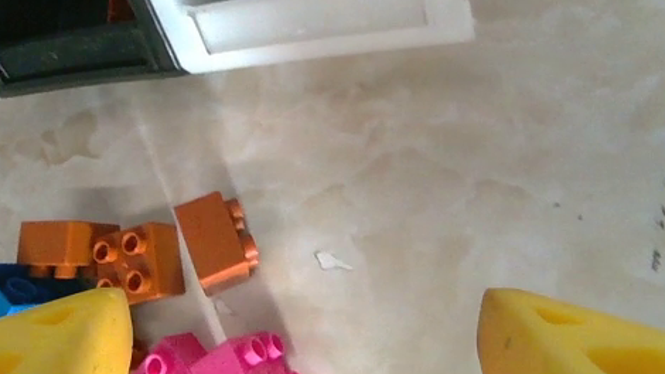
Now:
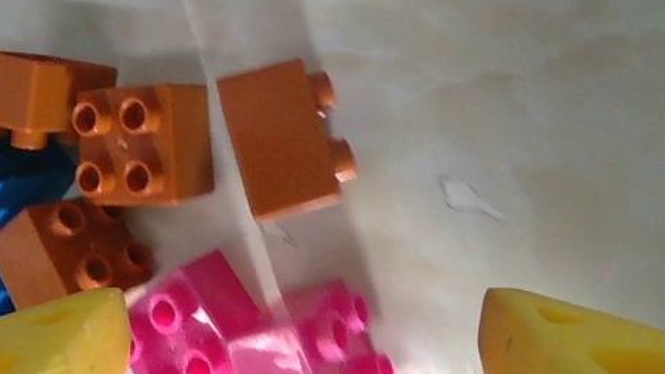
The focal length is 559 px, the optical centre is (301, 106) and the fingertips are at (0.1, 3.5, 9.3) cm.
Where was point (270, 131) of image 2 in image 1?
[205, 232]
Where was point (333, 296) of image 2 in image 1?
[257, 334]
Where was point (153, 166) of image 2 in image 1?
[144, 272]
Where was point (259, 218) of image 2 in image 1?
[211, 298]
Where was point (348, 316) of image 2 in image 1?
[268, 345]
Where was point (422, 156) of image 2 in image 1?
[303, 242]
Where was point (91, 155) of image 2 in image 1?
[105, 275]
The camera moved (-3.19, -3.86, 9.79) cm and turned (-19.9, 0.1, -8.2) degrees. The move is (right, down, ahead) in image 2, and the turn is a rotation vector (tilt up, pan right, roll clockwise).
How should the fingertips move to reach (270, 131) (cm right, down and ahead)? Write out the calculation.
Same point in image 1: (205, 232)
Lens distortion: small
Without the rotation = (205, 232) rotated by (19.9, -0.1, 8.2) degrees = (202, 21)
Shift in y = 21 - 131 = -110 px
Pixels from centre = 21 - 106 = -85 px
Depth = (focal length * move down - pixels from centre * move ahead) / shift = (559 * (-3.86) - (-85) * 9.79) / (-110) = (-2157.74 - (-832.15)) / (-110) = -1325.59 / (-110) = 12.1 cm
Right of the camera = (x - centre x) * depth / focal length = (270 - 301) * 12.1 / 559 = -0.7 cm
Down from the camera = (y - centre y) * depth / focal length = (131 - 106) * 12.1 / 559 = 0.5 cm
From the fingertips = (right, down, depth) - fingertips = (-0.7, 0.5, 12.1) - (0.1, 3.5, 9.3) = (-0.8, -3.0, 2.8) cm
Between the fingers? no
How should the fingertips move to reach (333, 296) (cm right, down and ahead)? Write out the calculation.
Same point in image 1: (257, 334)
Lens distortion: small
Without the rotation = (257, 334) rotated by (19.9, -0.1, 8.2) degrees = (243, 121)
Shift in y = 121 - 296 = -175 px
Pixels from centre = 121 - 106 = 15 px
Depth = (focal length * move down - pixels from centre * move ahead) / shift = (559 * (-3.86) - 15 * 9.79) / (-175) = (-2157.74 - 146.85) / (-175) = -2304.59 / (-175) = 13.2 cm
Right of the camera = (x - centre x) * depth / focal length = (333 - 301) * 13.2 / 559 = 0.8 cm
Down from the camera = (y - centre y) * depth / focal length = (296 - 106) * 13.2 / 559 = 4.5 cm
From the fingertips = (right, down, depth) - fingertips = (0.8, 4.5, 13.2) - (0.1, 3.5, 9.3) = (0.7, 1.0, 3.9) cm
Between the fingers? no
